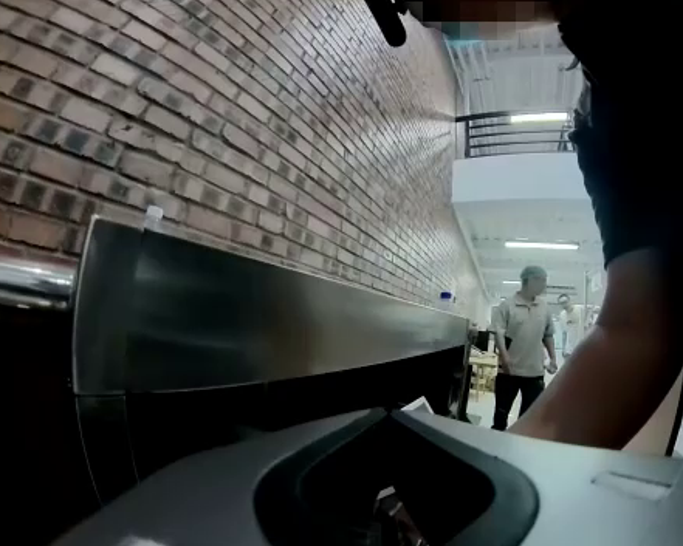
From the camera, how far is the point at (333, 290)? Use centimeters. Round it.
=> 19 centimeters
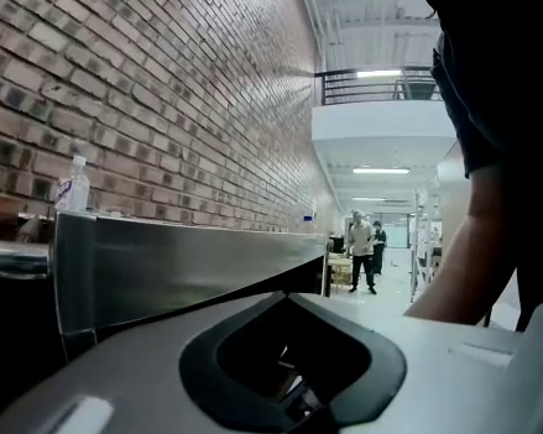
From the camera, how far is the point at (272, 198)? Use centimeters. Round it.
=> 152 centimeters
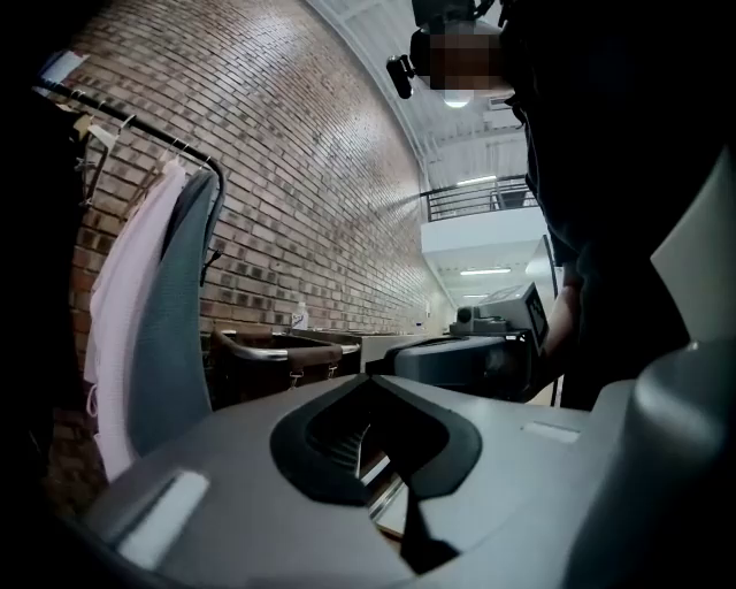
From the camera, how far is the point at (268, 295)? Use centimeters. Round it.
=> 71 centimeters
